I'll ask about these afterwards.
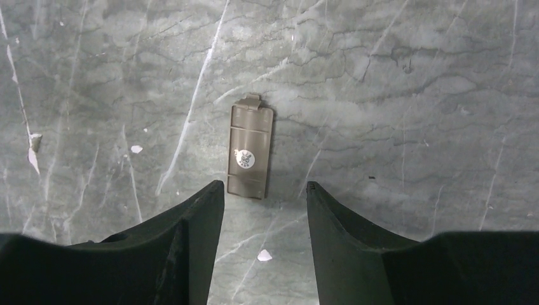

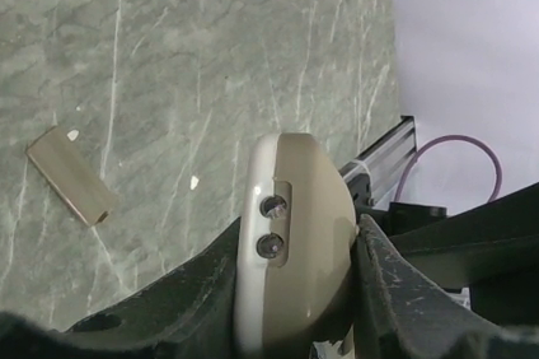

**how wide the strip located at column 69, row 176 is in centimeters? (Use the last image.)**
2 centimetres

